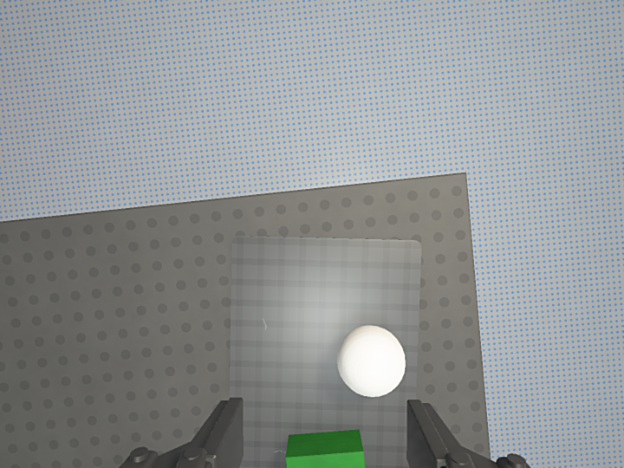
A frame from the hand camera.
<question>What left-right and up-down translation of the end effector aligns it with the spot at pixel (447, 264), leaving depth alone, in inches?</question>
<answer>5.2 inches right and 1.2 inches up</answer>
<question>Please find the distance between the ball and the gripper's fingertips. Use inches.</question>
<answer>7.9 inches</answer>
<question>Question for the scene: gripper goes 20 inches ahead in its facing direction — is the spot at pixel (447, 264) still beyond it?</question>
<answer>no</answer>
